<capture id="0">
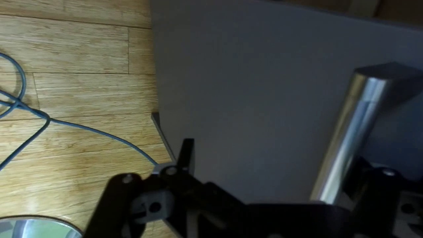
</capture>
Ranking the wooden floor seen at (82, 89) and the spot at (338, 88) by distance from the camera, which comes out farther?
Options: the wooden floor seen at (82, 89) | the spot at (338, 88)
the wooden floor seen at (82, 89)
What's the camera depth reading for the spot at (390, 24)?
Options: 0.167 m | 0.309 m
0.167 m
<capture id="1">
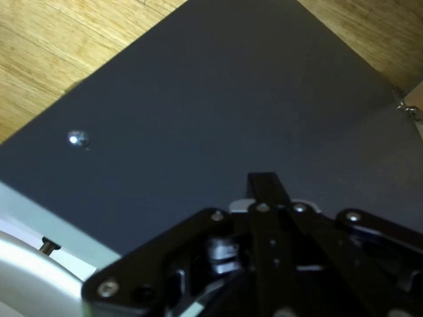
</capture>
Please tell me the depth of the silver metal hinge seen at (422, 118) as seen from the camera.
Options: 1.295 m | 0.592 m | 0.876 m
0.592 m
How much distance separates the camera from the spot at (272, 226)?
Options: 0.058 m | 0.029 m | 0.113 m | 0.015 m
0.113 m
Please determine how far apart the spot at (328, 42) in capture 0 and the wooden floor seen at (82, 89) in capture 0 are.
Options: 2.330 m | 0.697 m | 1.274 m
0.697 m
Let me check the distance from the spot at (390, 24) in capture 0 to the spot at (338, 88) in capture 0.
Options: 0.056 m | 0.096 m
0.056 m
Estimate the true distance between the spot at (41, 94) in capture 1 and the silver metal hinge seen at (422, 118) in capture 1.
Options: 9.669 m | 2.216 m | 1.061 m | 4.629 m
1.061 m
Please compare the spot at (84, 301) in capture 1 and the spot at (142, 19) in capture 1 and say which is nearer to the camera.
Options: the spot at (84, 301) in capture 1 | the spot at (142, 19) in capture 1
the spot at (84, 301) in capture 1
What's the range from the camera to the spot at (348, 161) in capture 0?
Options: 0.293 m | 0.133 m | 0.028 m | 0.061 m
0.133 m
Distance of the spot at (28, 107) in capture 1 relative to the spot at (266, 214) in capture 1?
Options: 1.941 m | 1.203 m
1.203 m
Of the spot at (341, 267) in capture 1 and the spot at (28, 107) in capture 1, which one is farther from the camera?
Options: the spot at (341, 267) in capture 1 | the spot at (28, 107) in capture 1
the spot at (28, 107) in capture 1
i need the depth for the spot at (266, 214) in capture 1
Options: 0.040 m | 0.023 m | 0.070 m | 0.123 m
0.123 m
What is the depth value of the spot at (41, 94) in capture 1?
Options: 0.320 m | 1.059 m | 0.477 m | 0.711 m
1.059 m
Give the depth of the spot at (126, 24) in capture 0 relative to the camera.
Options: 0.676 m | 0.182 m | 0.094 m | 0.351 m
0.676 m
